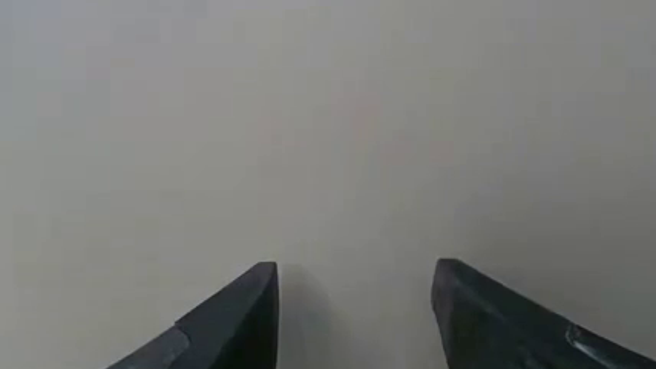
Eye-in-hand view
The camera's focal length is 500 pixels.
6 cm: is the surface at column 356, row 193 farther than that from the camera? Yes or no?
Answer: yes
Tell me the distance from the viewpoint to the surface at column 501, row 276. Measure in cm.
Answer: 10.3 cm
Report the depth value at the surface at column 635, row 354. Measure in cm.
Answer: 6.6 cm
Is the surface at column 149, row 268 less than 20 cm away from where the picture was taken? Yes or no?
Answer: yes
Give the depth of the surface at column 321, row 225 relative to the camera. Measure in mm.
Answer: 109 mm
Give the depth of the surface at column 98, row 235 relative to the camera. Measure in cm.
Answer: 11.9 cm
